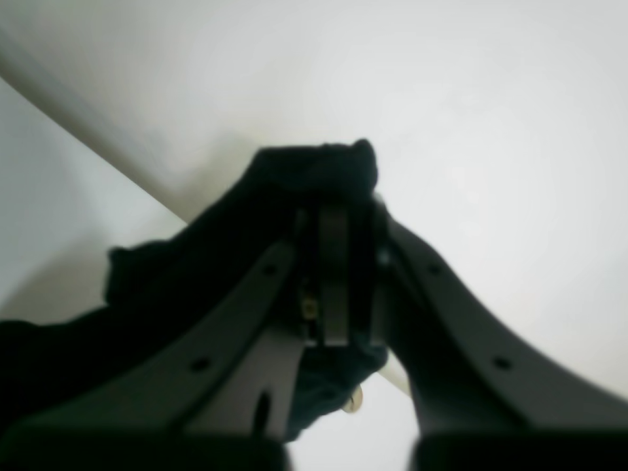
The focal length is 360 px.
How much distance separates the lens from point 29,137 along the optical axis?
0.63 meters

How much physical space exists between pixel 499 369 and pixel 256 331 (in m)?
0.04

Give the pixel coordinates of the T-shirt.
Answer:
[317, 167]

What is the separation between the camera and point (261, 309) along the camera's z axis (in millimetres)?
75

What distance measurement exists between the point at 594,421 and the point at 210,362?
57 mm

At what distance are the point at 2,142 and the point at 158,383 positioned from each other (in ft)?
2.43

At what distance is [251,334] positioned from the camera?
6.8 cm

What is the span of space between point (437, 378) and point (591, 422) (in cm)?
2.9

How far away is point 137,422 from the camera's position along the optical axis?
0.05 m

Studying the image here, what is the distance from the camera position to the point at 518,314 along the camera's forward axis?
62.8cm

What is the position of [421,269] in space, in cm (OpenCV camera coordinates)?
(2.5, 0.8, 8.0)

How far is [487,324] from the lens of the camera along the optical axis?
0.06 meters

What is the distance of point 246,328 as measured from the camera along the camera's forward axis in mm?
70

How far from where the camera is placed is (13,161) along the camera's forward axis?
61.3 cm

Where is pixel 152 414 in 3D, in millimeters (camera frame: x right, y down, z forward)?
(-22, 24, 51)
